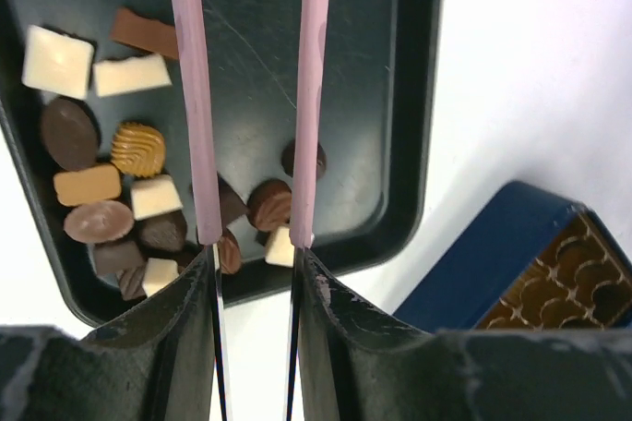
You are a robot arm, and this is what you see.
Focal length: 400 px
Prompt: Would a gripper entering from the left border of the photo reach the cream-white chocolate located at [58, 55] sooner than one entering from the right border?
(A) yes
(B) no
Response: A

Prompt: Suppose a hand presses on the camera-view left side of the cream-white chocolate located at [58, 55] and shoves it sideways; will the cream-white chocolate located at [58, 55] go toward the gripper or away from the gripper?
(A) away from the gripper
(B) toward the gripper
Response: B

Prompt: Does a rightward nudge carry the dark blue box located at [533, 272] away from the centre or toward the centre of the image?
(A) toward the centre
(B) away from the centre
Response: B

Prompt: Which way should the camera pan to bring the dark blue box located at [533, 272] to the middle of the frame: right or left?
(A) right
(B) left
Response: A

